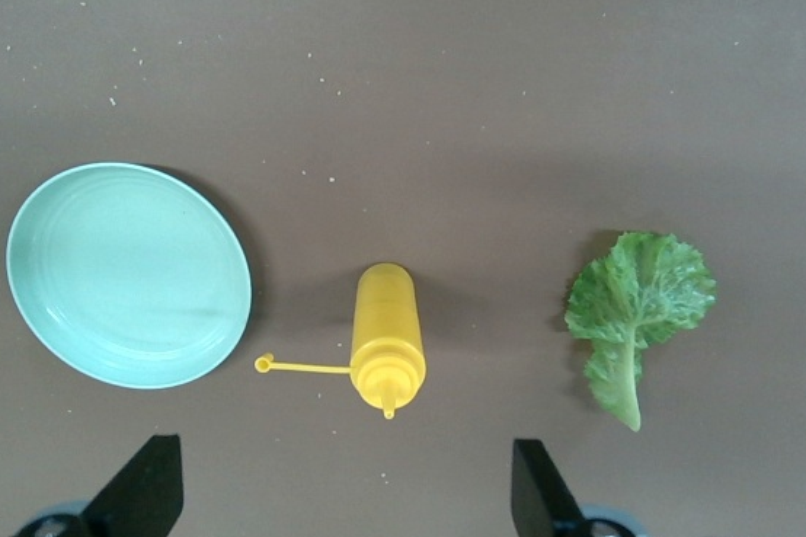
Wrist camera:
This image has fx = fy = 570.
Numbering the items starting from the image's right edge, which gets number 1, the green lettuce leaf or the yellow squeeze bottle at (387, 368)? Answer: the green lettuce leaf
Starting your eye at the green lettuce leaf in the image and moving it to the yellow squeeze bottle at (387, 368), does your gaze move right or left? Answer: left
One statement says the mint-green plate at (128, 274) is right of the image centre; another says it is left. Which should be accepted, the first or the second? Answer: the second
